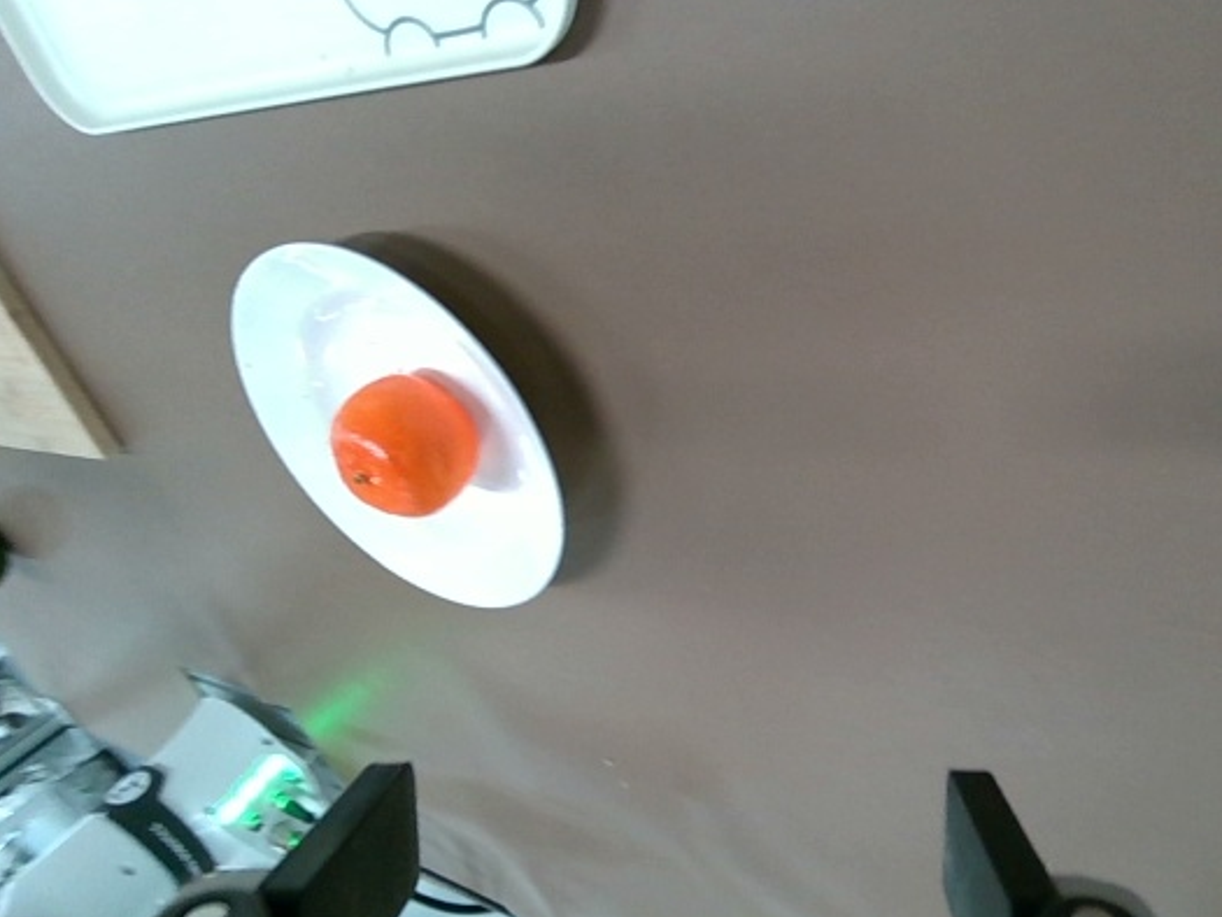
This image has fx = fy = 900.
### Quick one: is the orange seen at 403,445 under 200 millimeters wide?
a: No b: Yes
b

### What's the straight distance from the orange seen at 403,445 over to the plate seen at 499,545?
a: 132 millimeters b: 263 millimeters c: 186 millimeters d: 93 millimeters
d

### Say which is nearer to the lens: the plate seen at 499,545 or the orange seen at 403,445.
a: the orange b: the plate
a

